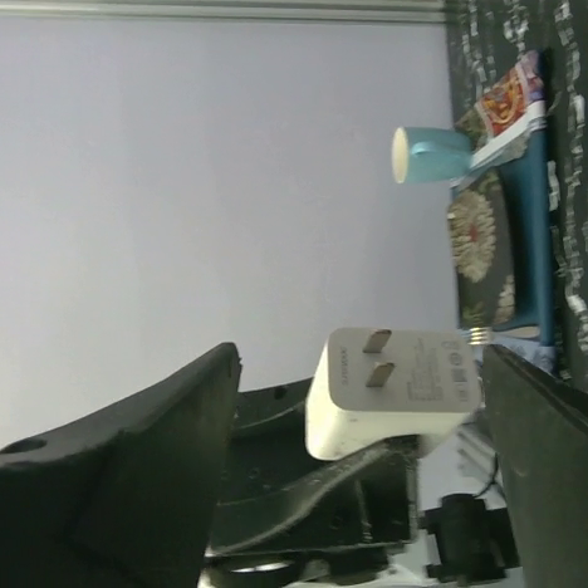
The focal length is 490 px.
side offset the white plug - Right by 0.3 inches
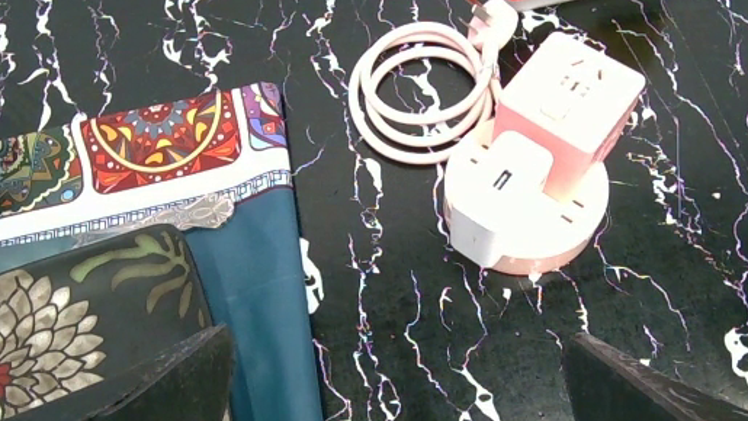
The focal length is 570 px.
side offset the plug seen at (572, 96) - Right by 3.4 inches
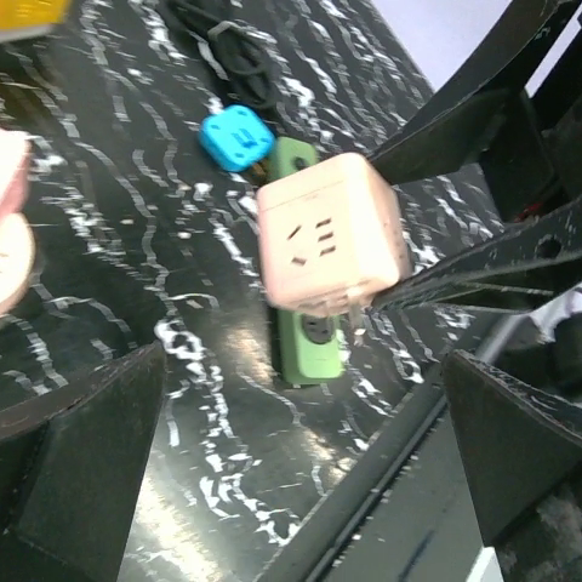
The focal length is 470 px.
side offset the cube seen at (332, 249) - Right by 0.4 inches
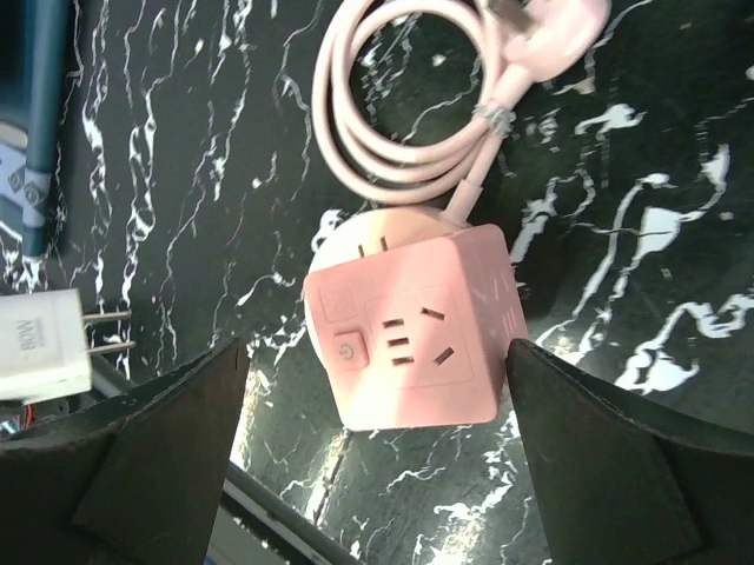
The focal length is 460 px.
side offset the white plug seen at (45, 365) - Left by 4.2 inches
